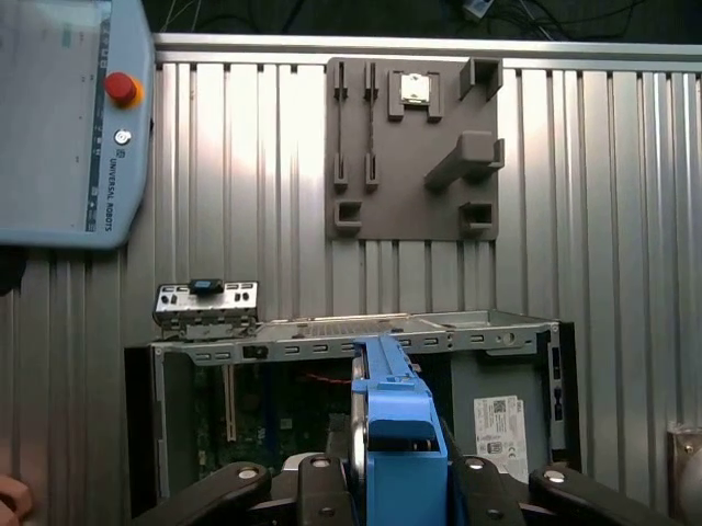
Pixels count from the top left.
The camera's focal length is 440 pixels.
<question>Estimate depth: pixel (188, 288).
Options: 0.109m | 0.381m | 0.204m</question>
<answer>0.381m</answer>
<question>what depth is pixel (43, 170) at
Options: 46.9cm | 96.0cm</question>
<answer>46.9cm</answer>
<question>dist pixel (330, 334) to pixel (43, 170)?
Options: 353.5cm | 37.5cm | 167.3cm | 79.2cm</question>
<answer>37.5cm</answer>
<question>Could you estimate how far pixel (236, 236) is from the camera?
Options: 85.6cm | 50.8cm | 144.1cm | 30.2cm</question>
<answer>50.8cm</answer>
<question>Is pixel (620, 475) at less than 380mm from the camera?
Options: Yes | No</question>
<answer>No</answer>
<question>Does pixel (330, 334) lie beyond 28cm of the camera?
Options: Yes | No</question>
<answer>Yes</answer>
